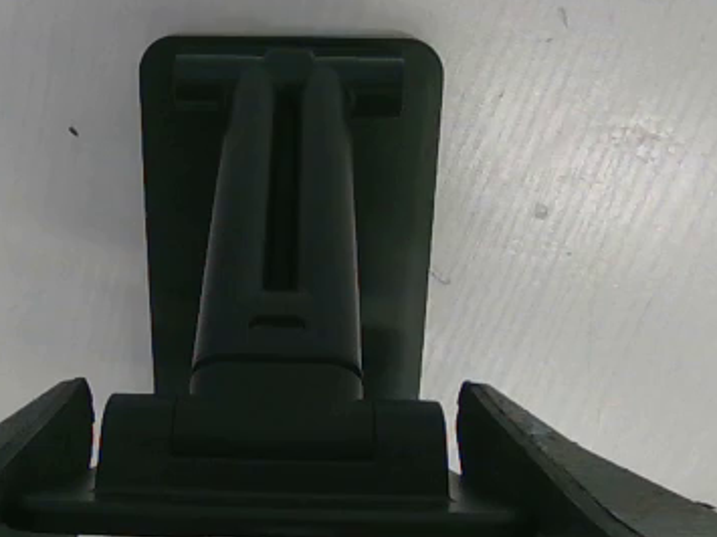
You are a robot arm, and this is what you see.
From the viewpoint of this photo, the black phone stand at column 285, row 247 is 14cm away.
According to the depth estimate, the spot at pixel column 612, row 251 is 21cm from the camera.
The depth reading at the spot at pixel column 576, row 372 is 22cm.
